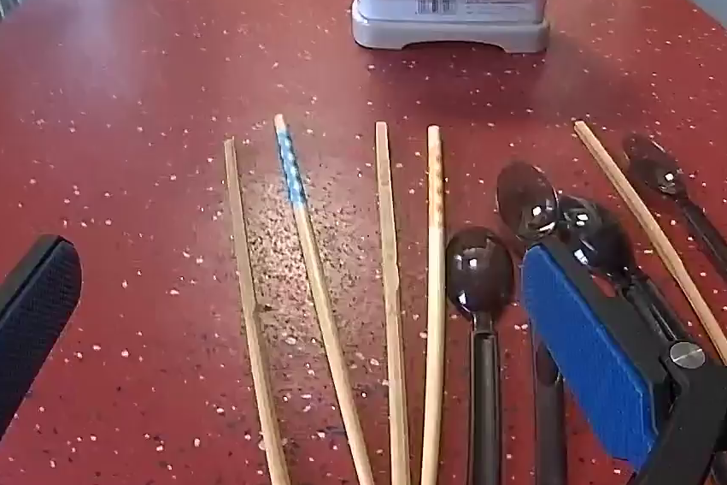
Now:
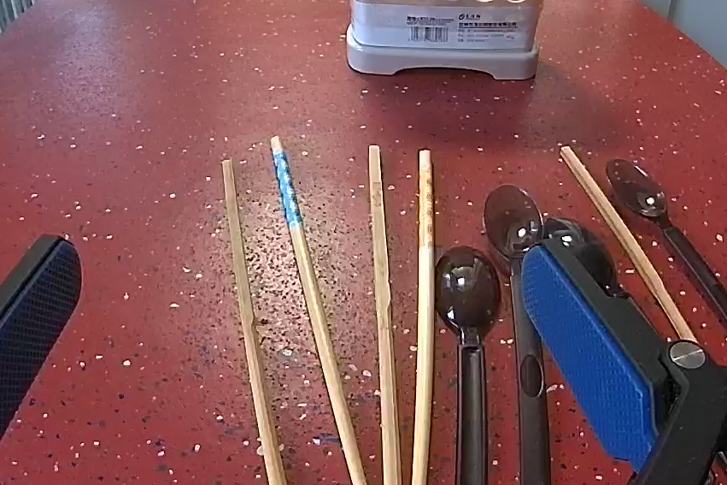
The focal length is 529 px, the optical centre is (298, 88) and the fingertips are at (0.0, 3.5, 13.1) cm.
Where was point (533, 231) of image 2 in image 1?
[548, 209]
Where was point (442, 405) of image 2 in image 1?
[453, 395]
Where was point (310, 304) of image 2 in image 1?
[315, 288]
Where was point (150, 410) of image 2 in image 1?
[149, 402]
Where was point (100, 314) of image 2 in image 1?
[99, 303]
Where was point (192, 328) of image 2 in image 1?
[193, 315]
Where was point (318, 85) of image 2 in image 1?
[323, 61]
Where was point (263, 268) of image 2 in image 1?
[266, 251]
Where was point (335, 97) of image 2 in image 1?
[340, 73]
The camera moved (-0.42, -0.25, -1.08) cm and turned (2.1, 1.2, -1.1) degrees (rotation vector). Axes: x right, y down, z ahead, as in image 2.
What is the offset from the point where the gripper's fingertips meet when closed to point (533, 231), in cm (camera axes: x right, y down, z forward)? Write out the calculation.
Match in image 1: (548, 209)
Lens distortion: too large to triangulate
Estimated depth ~ 23.3 cm
Right of the camera ~ 11.4 cm
Down from the camera ~ 7.0 cm
From the fingertips = (right, down, depth) - fingertips = (11.4, 7.0, 23.3) - (0.0, 3.5, 13.1) = (11.4, 3.5, 10.2) cm
Would closing now pinch that exact spot? no
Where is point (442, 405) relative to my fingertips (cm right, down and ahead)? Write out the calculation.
Match in image 1: (453, 395)
Lens distortion: too large to triangulate
Estimated depth ~ 17.2 cm
Right of the camera ~ 5.5 cm
Down from the camera ~ 12.2 cm
From the fingertips = (right, down, depth) - fingertips = (5.5, 12.2, 17.2) - (0.0, 3.5, 13.1) = (5.5, 8.7, 4.1) cm
Would closing now pinch that exact spot? no
